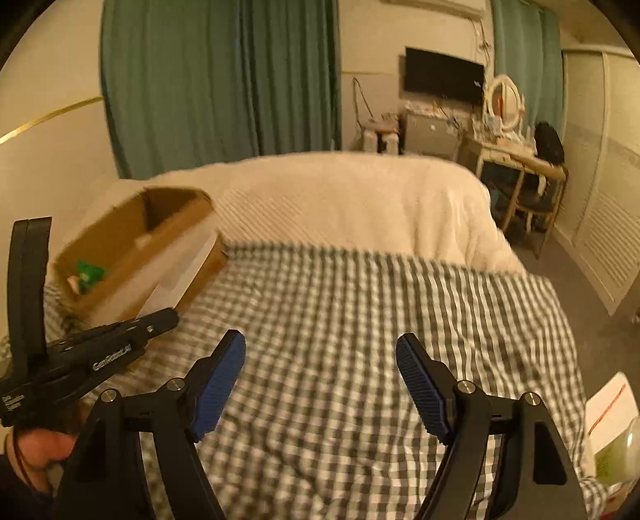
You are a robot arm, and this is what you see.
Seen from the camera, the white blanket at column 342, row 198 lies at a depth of 513 millimeters.
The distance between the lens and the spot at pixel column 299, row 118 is 2108 millimeters.
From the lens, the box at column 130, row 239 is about 418 millimeters away.
